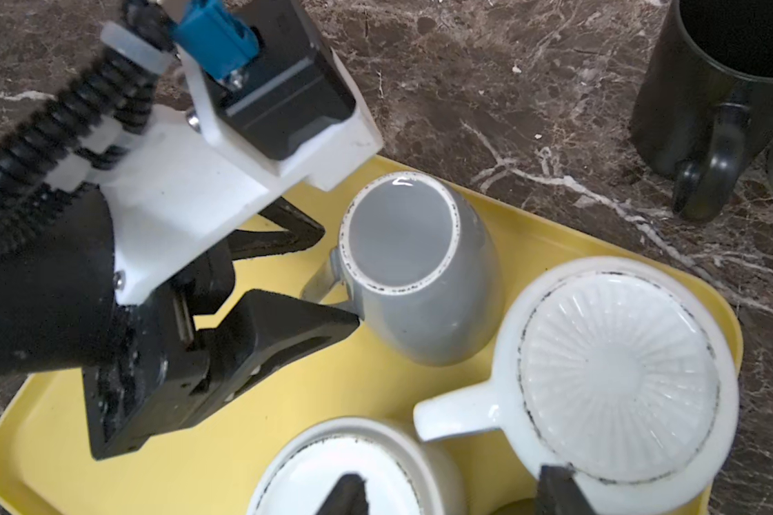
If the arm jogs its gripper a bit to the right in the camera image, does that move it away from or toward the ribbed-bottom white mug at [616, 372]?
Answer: Toward.
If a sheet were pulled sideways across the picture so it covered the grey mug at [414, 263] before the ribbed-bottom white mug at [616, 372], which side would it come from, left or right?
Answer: Left.
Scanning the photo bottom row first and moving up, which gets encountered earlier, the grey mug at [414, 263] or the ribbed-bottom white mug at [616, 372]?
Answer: The ribbed-bottom white mug.
